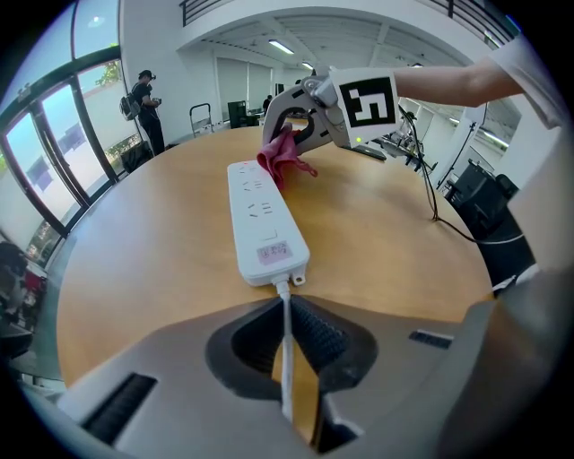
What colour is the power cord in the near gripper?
White
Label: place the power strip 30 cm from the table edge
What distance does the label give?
30 cm
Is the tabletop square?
No, its edge is rounded.
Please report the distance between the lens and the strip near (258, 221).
approximately 13.4 cm
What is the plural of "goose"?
Geese
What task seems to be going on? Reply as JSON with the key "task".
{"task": "wiping a power strip with a cloth"}
